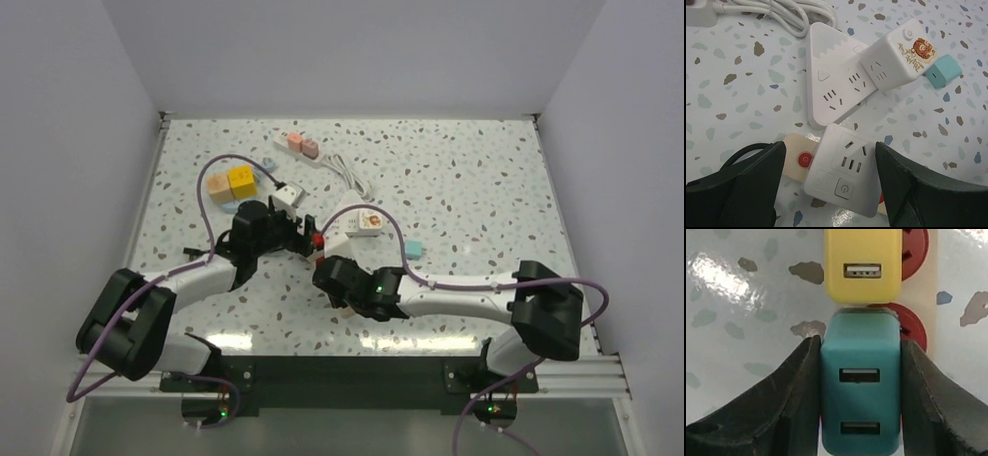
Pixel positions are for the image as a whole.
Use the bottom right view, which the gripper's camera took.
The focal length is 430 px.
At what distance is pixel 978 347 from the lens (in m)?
0.216

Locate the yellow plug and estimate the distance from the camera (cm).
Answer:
[862, 244], 13.5 cm

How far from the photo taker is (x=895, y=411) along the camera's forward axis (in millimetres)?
130

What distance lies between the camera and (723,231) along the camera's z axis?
0.214 m

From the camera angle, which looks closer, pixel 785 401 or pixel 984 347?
pixel 785 401

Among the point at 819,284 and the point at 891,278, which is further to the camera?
the point at 819,284

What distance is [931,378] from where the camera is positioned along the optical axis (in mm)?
106

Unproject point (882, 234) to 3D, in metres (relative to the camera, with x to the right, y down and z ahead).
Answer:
(0.015, -0.035, 0.133)

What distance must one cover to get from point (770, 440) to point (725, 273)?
16.1 cm

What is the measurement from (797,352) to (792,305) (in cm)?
9.0

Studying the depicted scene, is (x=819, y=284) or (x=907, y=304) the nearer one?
(x=907, y=304)

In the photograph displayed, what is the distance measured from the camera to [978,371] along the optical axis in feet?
0.718

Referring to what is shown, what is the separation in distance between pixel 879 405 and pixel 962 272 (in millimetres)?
108

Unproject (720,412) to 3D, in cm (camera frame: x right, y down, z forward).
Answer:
(-2.4, 1.4, 9.0)

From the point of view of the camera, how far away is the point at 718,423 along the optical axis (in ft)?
0.265

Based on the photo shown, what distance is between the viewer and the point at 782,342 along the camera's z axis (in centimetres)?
22.4

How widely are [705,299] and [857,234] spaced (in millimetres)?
116

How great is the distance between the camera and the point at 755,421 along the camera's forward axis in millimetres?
82

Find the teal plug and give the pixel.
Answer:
(859,412)
